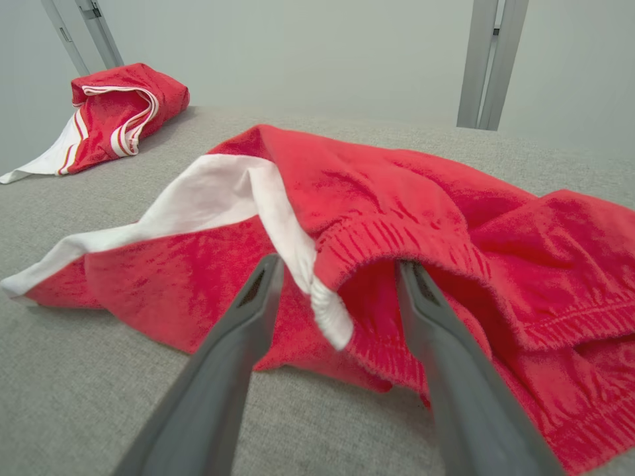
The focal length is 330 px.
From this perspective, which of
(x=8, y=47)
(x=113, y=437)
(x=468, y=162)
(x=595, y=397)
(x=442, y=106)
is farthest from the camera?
(x=8, y=47)

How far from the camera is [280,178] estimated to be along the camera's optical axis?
0.485 ft

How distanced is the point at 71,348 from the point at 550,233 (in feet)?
0.85

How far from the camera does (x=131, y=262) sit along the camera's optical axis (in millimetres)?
168

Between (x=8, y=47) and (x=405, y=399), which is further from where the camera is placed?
(x=8, y=47)

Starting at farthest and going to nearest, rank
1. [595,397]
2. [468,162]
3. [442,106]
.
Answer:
[442,106] → [468,162] → [595,397]

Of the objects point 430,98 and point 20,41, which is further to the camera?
point 20,41

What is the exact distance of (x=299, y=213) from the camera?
4.85 inches

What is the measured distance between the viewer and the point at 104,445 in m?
0.15

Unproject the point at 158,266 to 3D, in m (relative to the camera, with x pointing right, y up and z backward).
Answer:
(-0.081, -0.014, -0.168)

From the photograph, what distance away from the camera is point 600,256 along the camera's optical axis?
0.14m

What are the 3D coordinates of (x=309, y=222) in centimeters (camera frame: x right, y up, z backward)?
(-0.3, 0.6, -11.8)

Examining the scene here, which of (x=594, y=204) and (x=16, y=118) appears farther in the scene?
(x=16, y=118)

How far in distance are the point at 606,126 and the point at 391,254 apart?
0.63 metres

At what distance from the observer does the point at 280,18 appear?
65.3 centimetres

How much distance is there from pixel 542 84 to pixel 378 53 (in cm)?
28.5

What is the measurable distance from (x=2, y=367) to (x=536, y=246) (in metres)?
0.29

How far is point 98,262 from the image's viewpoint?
0.545 ft

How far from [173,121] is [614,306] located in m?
0.48

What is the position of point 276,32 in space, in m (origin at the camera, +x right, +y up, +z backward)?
(-0.086, 0.430, -0.677)

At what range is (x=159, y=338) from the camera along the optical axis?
0.568 feet

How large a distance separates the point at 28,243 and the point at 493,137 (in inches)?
16.73

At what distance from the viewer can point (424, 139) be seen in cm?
31.7
